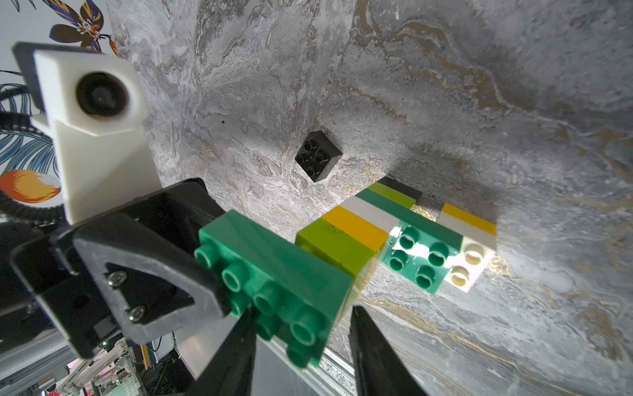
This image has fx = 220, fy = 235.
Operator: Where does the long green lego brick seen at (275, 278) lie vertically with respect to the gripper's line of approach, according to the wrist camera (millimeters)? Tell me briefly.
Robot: Jog 27mm up.
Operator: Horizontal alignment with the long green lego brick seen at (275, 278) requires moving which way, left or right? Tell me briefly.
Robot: Hmm, left.
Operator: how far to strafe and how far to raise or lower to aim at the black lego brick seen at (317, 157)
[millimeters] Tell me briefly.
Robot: The move is 8mm right and 25mm up.
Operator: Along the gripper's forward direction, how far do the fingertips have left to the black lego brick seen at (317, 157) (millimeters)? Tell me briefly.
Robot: Roughly 131mm ahead of the tips.
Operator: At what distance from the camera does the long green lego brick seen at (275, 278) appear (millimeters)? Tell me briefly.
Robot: Close to 79mm.
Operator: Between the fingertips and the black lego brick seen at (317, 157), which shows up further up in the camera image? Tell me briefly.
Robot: The black lego brick seen at (317, 157) is further up in the camera image.
